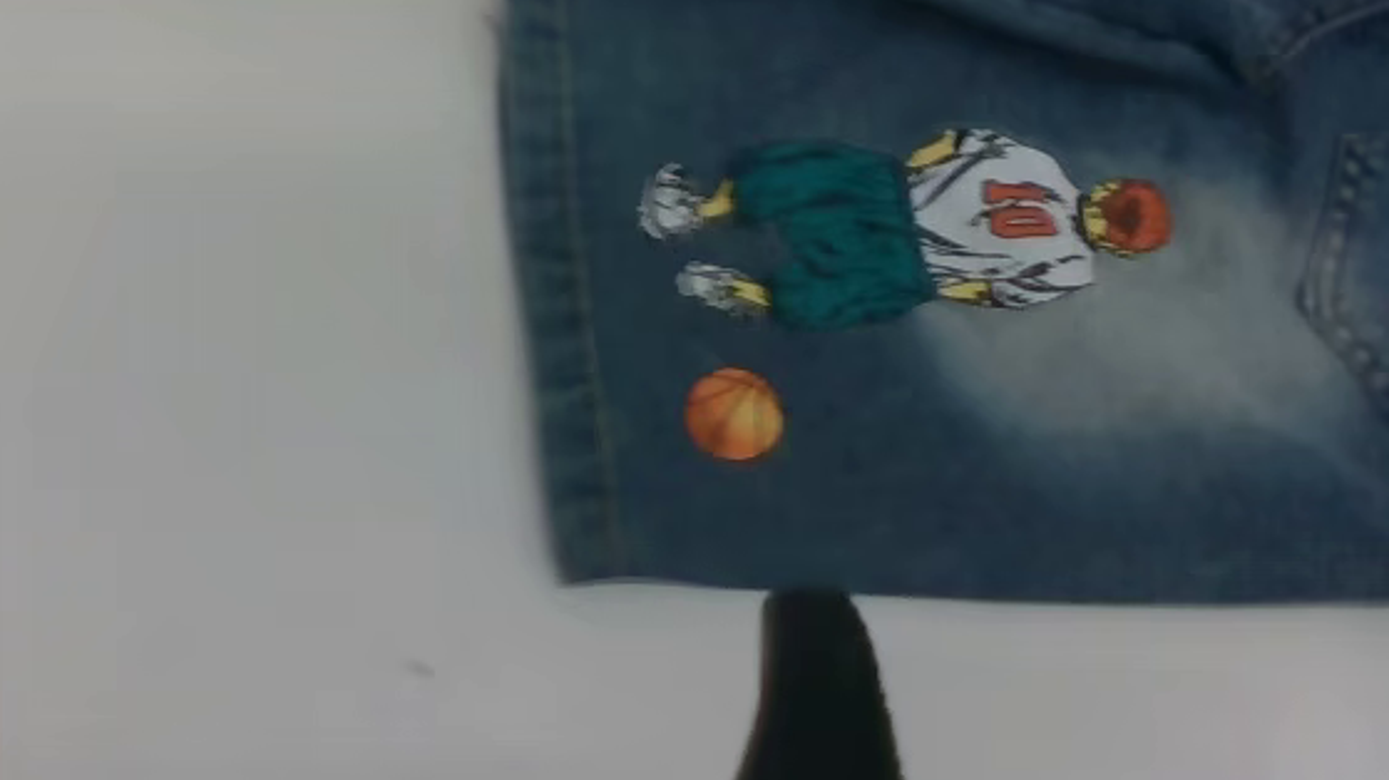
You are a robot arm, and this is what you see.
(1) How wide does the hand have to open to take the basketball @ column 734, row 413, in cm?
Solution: 2.4cm
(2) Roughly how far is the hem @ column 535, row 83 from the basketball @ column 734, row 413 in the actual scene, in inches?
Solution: 4.5in
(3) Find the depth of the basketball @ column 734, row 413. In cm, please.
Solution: 38.7cm
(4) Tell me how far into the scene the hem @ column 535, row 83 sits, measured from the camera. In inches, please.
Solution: 16.9in
